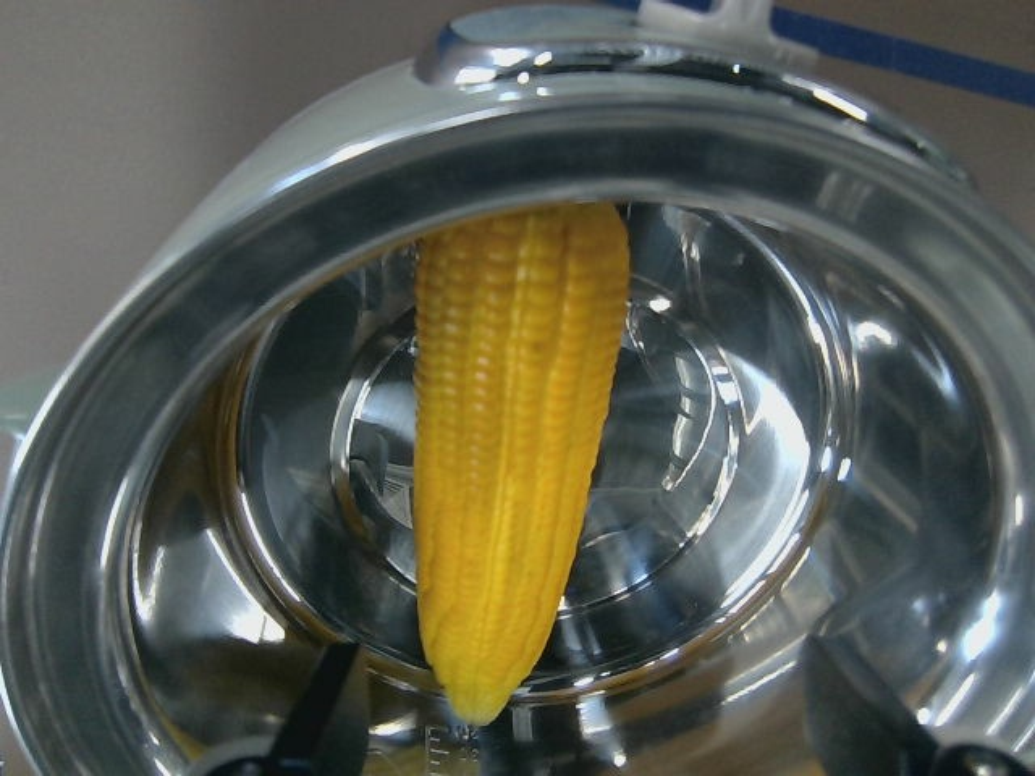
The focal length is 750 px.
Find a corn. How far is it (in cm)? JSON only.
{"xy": [523, 291], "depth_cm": 15.9}
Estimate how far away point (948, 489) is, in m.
0.191
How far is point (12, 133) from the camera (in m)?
0.227
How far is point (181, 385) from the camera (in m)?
0.129
